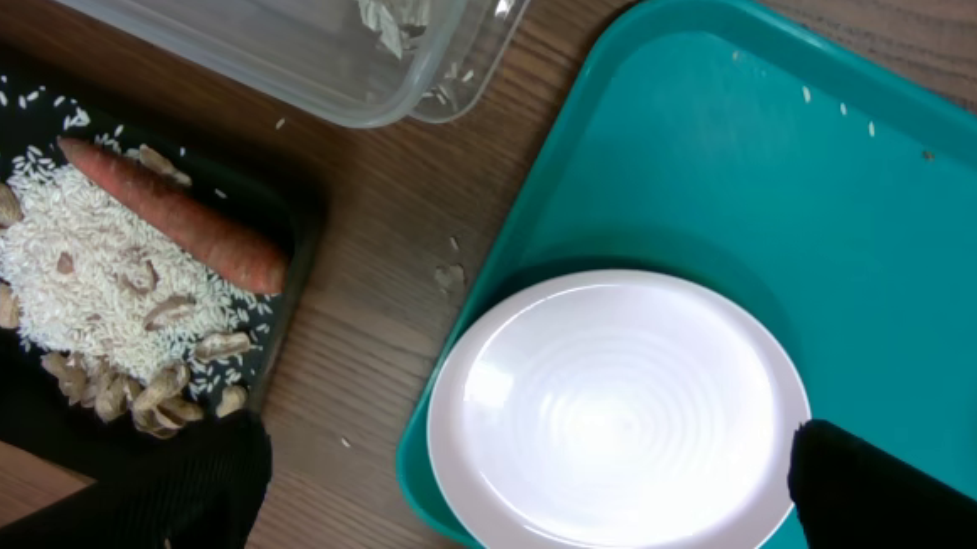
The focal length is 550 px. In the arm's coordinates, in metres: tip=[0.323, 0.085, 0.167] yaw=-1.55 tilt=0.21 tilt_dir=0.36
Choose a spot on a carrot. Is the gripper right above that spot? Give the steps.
Carrot: pixel (221, 243)
Spot straight below the gripper: (556, 224)
Offset right in the image ≈ -0.151 m
Offset up in the image ≈ -0.006 m
Image right, in the arm's axes = (cos(yaw), sin(yaw)) = (cos(-1.55), sin(-1.55)) = (0.021, -1.000)
Image up, in the arm's axes = (-sin(yaw), cos(yaw)) = (1.000, 0.021)
Move = offset right · image right + offset up · image up = -0.151 · (0.021, -1.000) + (-0.006) · (1.000, 0.021) = (-0.009, 0.151) m
Target = tip + move = (0.323, 0.085) + (-0.009, 0.151) = (0.314, 0.236) m
Distance to move = √((-0.009)² + 0.151²) = 0.151 m
Lined up (within 0.02 m)? 0.151 ≥ 0.02, so no
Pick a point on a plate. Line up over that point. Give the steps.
Plate: pixel (619, 406)
Spot straight below the gripper: (556, 224)
Offset right in the image ≈ 0.035 m
Offset up in the image ≈ -0.096 m
Image right, in the arm's axes = (cos(yaw), sin(yaw)) = (cos(-1.55), sin(-1.55)) = (0.021, -1.000)
Image up, in the arm's axes = (-sin(yaw), cos(yaw)) = (1.000, 0.021)
Move = offset right · image right + offset up · image up = 0.035 · (0.021, -1.000) + (-0.096) · (1.000, 0.021) = (-0.095, -0.037) m
Target = tip + move = (0.323, 0.085) + (-0.095, -0.037) = (0.228, 0.048) m
Distance to move = √((-0.095)² + (-0.037)²) = 0.102 m
Lined up already (within 0.02 m)? 0.102 ≥ 0.02, so no
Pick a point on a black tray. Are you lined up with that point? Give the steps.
Black tray: pixel (53, 430)
Spot straight below the gripper: (556, 224)
Offset right in the image ≈ -0.277 m
Offset up in the image ≈ -0.120 m
Image right, in the arm's axes = (cos(yaw), sin(yaw)) = (cos(-1.55), sin(-1.55)) = (0.021, -1.000)
Image up, in the arm's axes = (-sin(yaw), cos(yaw)) = (1.000, 0.021)
Move = offset right · image right + offset up · image up = -0.277 · (0.021, -1.000) + (-0.120) · (1.000, 0.021) = (-0.126, 0.274) m
Target = tip + move = (0.323, 0.085) + (-0.126, 0.274) = (0.197, 0.359) m
Distance to move = √((-0.126)² + 0.274²) = 0.302 m
Lined up (within 0.02 m)? 0.302 ≥ 0.02, so no
